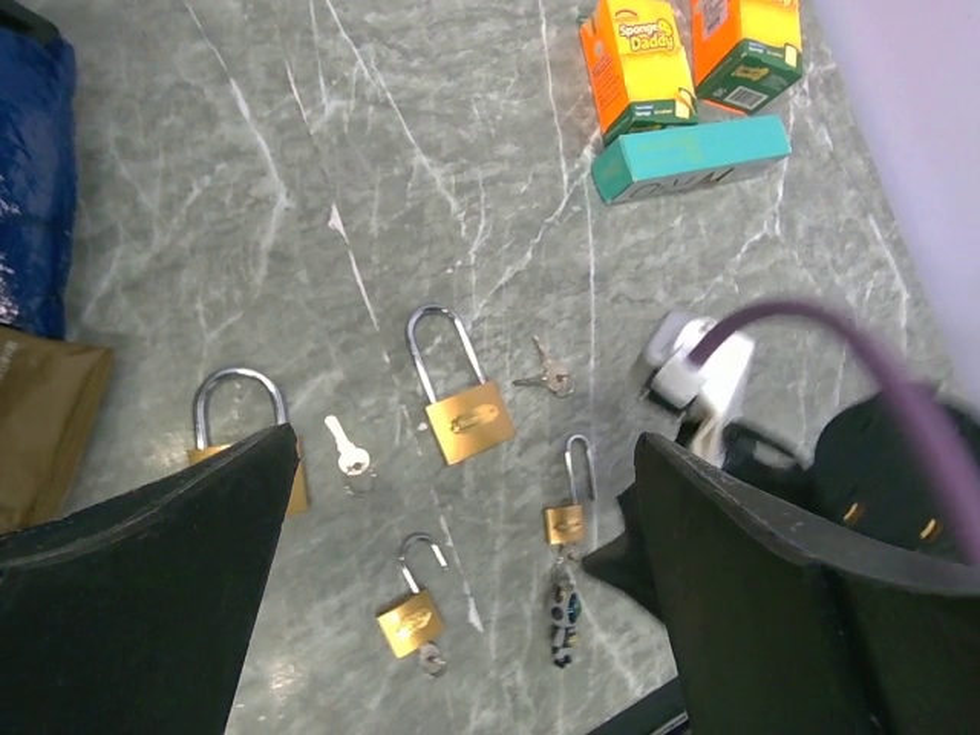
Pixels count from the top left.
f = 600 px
Straight-line distance, gripper fingertips to the brass padlock near (470, 420)?
Around 282 mm.
What distance along the pointing axis separates the jaws from the small key near (356, 460)?
Around 133 mm.
Looking at the gripper, is the small key near (356, 460) off to its left or its right?
Left.
